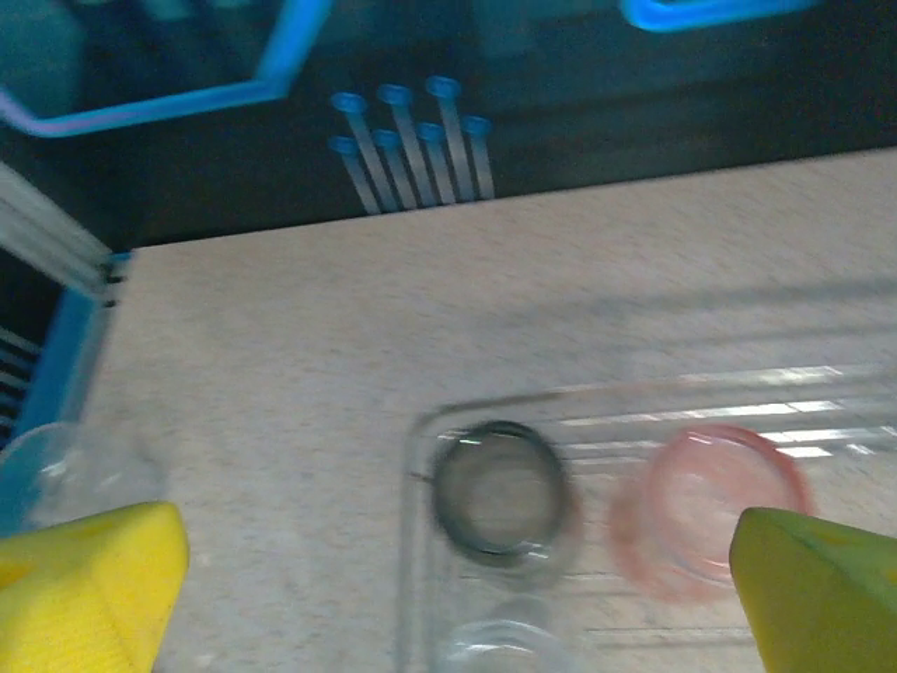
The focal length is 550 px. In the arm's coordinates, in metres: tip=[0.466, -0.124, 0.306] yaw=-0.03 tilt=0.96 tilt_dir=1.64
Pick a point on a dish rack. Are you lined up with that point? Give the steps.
Dish rack: at (827, 417)
Spot straight below the gripper: (510, 586)
Gap right in the picture ≈ 0.211 m
Gap up in the picture ≈ 0.112 m
Picture right, in the arm's axes = (cos(yaw), sin(yaw)) = (cos(-0.03), sin(-0.03)) = (1.000, -0.030)
Picture up, in the arm's axes = (-sin(yaw), cos(yaw)) = (0.030, 1.000)
Move = gap right × picture right + gap up × picture up = 0.211 × (1.000, -0.030) + 0.112 × (0.030, 1.000) = (0.214, 0.106) m
New position = tip + move = (0.466, -0.124) + (0.214, 0.106) = (0.680, -0.018) m
Length of the move = √(0.214² + 0.106²) = 0.239 m
Lined up (within 0.02 m)? 0.239 ≥ 0.02, so no
